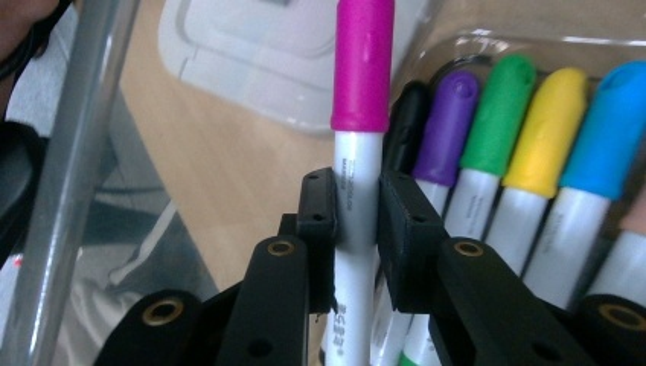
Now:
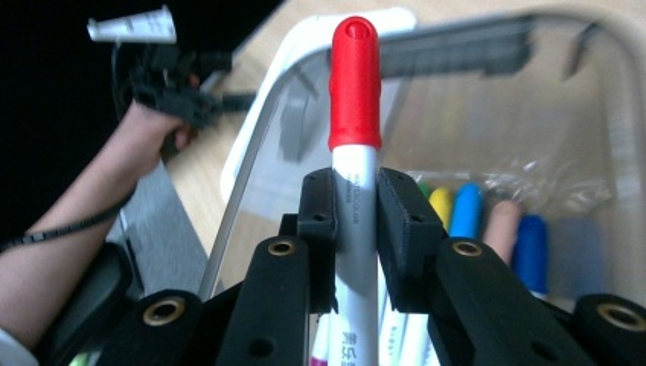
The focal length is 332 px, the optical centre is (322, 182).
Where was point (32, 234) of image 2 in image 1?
out of view
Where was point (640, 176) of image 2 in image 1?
out of view
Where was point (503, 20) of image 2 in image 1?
out of view
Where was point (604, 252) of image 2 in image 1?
out of view
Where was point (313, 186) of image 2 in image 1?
on the gripper
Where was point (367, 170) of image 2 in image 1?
moved
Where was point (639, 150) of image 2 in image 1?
out of view
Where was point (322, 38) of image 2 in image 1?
out of view
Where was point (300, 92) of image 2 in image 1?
out of view
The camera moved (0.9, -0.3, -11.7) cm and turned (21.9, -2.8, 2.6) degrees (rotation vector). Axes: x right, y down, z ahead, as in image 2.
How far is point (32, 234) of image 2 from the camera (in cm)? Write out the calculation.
Match in image 1: out of view, so can't triangulate
Depth by eye ≈ 37.0 cm
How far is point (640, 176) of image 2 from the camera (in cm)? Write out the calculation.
Match in image 1: out of view, so can't triangulate
Depth by eye ≈ 9.9 cm
